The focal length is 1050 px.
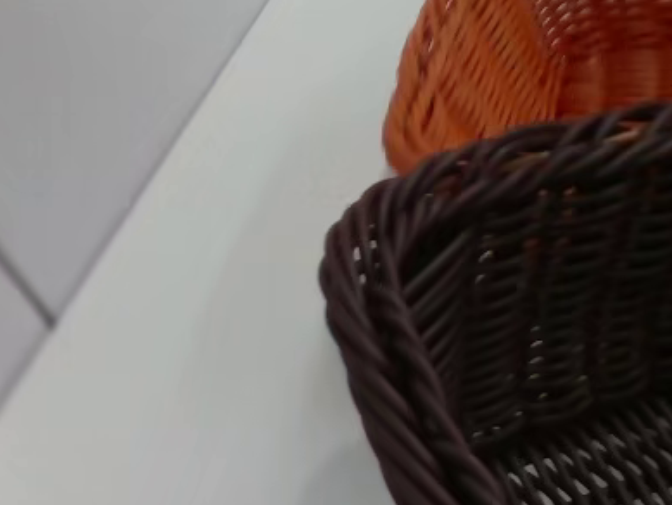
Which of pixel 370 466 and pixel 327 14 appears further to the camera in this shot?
pixel 327 14

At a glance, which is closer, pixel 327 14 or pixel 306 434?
pixel 306 434

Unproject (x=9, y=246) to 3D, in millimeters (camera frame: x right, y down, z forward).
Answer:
(-148, -3, 482)

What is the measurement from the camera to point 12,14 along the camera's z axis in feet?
1.490

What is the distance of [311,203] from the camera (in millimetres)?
526

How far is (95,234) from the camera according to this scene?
0.539m

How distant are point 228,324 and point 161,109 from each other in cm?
14.2

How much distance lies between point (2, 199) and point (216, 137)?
14.1 centimetres

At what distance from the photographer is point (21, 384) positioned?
0.500m

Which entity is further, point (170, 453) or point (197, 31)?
point (197, 31)

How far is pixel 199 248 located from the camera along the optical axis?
0.524 m

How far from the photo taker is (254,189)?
21.32 inches

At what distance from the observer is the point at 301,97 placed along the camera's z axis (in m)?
0.582

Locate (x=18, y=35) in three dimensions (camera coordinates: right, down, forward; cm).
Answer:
(-13.6, -9.3, 45.9)

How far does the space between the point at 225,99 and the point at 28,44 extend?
149mm

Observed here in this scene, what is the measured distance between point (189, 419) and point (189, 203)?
13.4cm

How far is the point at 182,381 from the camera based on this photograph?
1.549 ft

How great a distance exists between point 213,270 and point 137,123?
95 millimetres

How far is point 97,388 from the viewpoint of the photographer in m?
0.485

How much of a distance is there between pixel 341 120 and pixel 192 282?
123 millimetres

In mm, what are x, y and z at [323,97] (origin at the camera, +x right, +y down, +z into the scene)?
(-7, -84, 577)
